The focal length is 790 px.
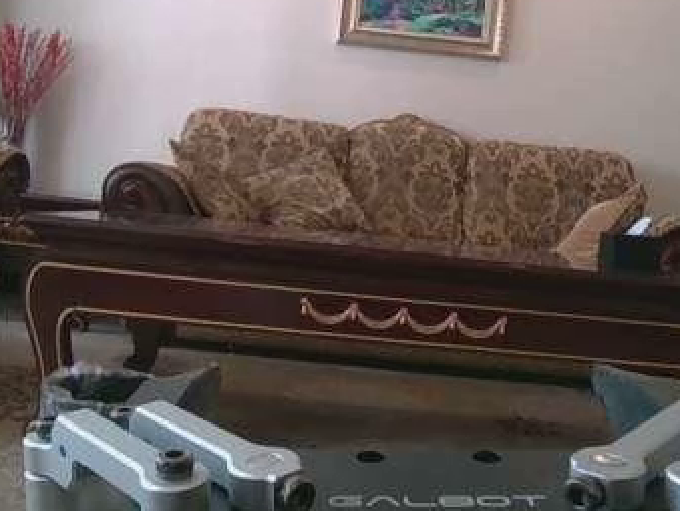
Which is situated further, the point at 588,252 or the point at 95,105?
the point at 95,105

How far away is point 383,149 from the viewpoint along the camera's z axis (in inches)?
138.20

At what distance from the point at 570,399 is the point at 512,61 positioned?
1.754m

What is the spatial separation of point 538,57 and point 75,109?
88.81 inches

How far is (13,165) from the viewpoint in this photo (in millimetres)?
2473

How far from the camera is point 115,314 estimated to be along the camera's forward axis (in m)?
1.757

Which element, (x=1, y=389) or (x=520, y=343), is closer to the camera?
(x=520, y=343)

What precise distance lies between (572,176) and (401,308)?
1.983 meters

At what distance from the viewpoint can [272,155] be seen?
346.8cm

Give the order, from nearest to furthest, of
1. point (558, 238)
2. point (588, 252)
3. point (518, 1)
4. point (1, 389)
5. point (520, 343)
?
point (520, 343) < point (1, 389) < point (588, 252) < point (558, 238) < point (518, 1)

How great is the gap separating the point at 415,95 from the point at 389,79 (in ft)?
0.488

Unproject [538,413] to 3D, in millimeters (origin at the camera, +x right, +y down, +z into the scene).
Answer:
(627, 496, 2504)

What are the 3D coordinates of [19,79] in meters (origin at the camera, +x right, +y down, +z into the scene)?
(-1.478, -0.816, 3.639)

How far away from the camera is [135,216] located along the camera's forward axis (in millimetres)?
2178

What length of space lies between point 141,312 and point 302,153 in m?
1.825

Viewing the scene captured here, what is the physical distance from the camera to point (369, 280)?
1.740 m

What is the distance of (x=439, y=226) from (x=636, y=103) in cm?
120.9

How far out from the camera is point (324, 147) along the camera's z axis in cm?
348.7

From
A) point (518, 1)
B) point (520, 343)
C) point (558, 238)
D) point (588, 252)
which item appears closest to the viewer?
point (520, 343)

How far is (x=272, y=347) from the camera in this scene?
111.03 inches

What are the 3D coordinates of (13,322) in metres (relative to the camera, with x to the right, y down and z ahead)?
(-1.210, 0.246, 2.989)

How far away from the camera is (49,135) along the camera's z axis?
3832 millimetres

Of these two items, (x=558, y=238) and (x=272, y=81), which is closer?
(x=558, y=238)
